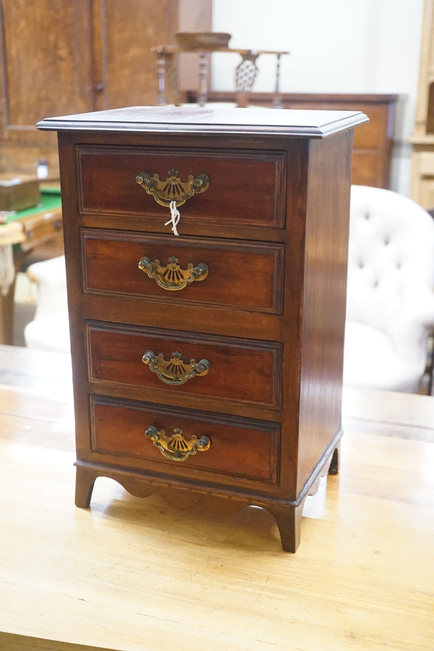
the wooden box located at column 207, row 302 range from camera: 127 centimetres
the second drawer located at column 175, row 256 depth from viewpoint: 127 centimetres
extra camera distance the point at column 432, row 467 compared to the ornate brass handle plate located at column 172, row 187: 27 centimetres
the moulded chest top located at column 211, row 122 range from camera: 120 centimetres
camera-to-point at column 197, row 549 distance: 133 centimetres
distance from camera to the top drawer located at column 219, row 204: 123 centimetres
